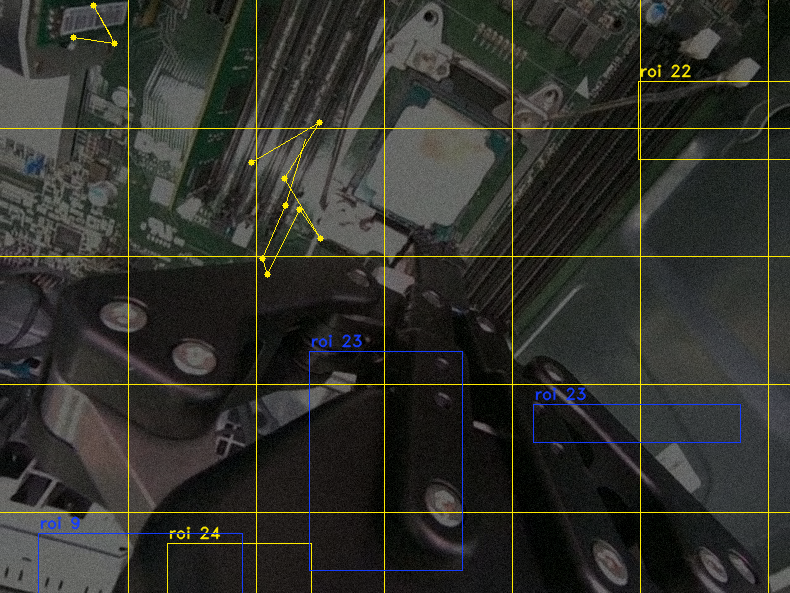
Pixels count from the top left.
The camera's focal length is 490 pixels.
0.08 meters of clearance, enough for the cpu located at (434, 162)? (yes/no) yes
